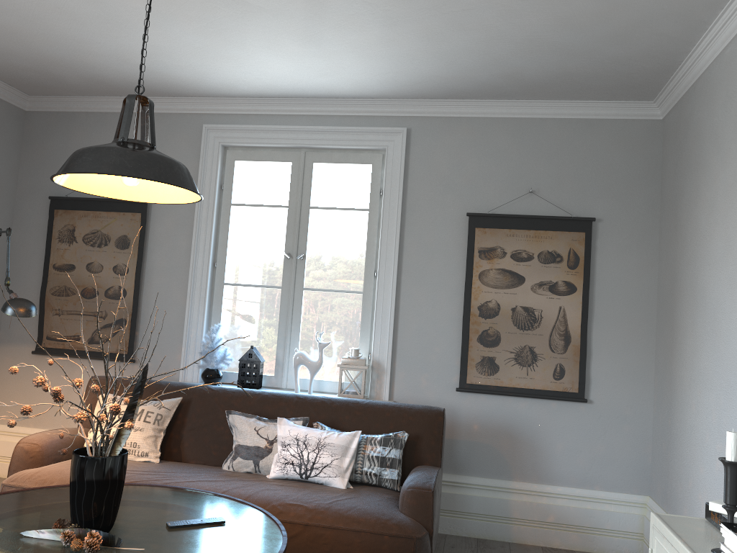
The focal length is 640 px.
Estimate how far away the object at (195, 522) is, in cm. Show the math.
Opposite edges: (166, 525), (225, 521)
Actual size ≈ 21.7 cm
Apparent size = √((225 − 166)² + (525 − 521)²) = 59 px
Distance = focal length × actual size / apparent size = 640 × 21.7 / 59 = 235.4 cm
